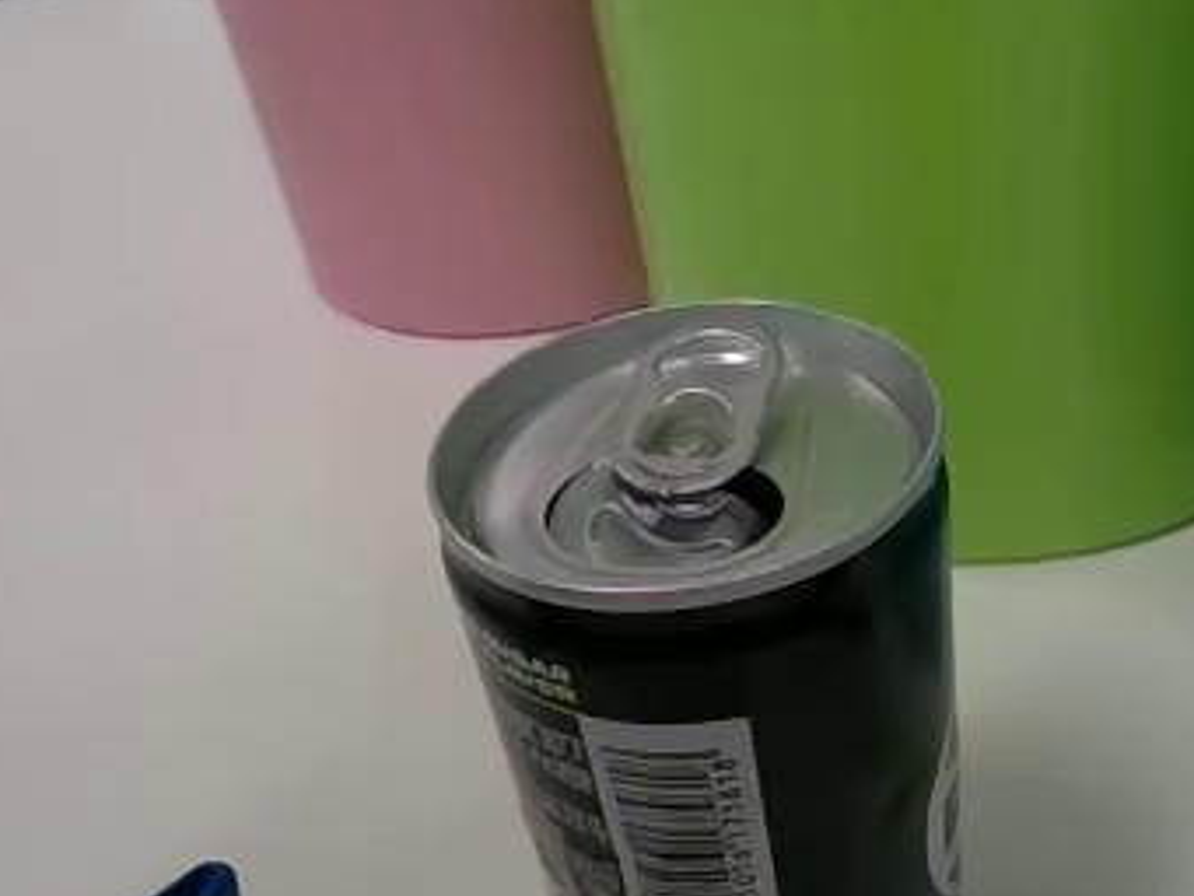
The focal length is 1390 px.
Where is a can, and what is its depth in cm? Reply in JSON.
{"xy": [709, 624], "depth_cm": 12.0}
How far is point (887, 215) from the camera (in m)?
0.24
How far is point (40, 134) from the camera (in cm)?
57.7
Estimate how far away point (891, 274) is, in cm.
24.5
